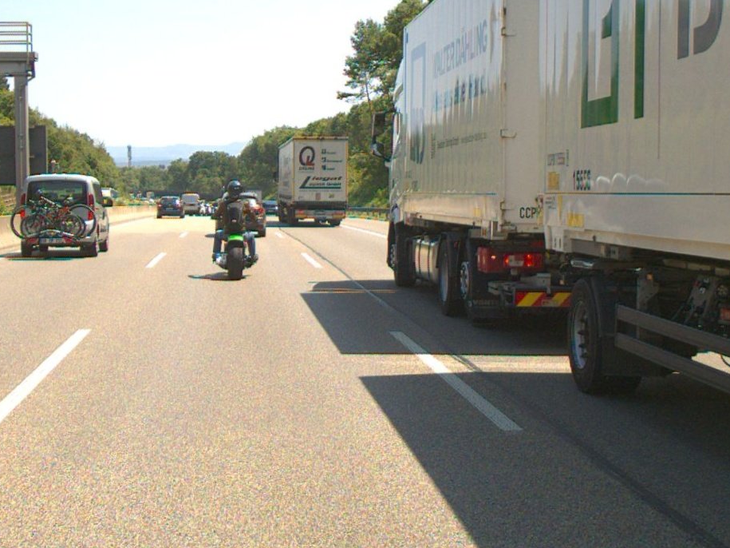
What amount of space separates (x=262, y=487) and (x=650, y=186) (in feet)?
11.5

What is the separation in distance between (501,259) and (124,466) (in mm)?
6943

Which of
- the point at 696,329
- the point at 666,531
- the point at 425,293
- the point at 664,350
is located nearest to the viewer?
the point at 666,531

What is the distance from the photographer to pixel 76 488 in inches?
260

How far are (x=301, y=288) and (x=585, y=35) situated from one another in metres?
10.6

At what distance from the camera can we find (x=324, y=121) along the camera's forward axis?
58.8 m

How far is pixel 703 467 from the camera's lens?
7602 millimetres

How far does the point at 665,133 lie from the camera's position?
8407mm

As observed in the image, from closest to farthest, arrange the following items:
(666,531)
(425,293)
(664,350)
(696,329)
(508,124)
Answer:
1. (666,531)
2. (696,329)
3. (664,350)
4. (508,124)
5. (425,293)

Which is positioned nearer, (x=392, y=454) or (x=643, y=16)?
(x=392, y=454)

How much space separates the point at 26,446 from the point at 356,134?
51.8 metres

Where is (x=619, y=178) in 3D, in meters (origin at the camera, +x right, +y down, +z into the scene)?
(1.81, -0.66, 9.36)

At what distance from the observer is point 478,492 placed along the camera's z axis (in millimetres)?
6796

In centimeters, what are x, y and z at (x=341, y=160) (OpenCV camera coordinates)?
(-112, -496, 5905)

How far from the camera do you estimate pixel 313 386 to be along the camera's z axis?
10.3 meters

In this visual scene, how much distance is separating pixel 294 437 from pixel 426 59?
10578 mm

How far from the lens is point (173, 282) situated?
21355 millimetres

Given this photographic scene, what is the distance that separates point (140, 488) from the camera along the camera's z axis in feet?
21.9

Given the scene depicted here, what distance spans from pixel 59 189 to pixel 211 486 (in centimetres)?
2221

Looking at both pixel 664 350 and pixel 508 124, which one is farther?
pixel 508 124

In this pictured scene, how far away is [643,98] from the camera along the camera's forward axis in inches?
344

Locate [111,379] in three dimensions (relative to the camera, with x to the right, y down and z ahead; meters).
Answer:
(-2.10, 0.83, 10.58)
